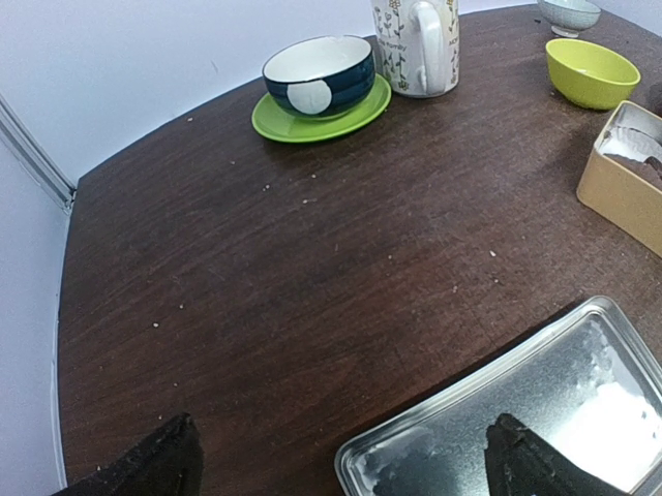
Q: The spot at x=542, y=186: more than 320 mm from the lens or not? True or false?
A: False
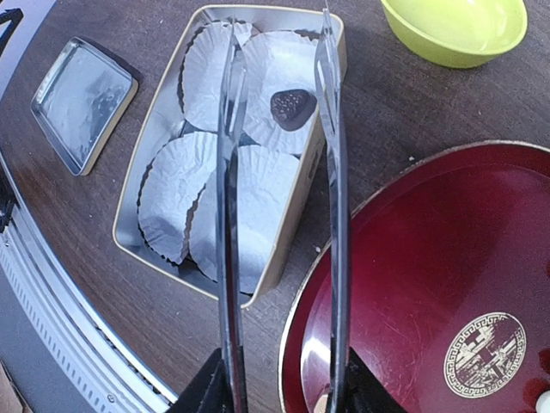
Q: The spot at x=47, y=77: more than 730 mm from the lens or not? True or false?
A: False
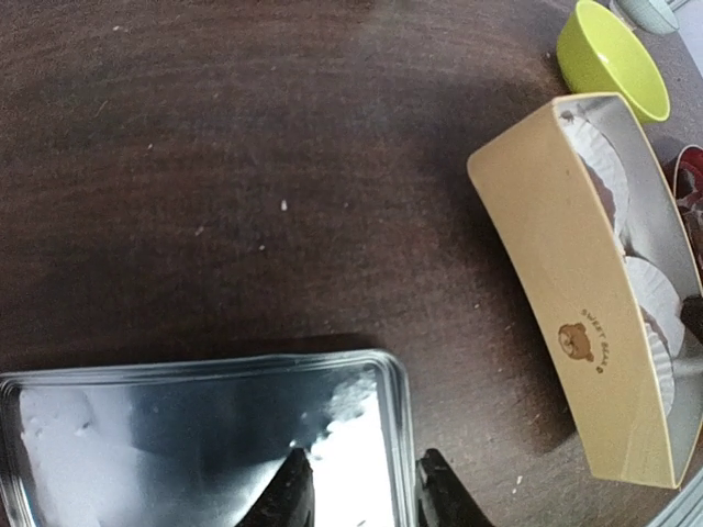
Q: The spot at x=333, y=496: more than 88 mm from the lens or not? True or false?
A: True
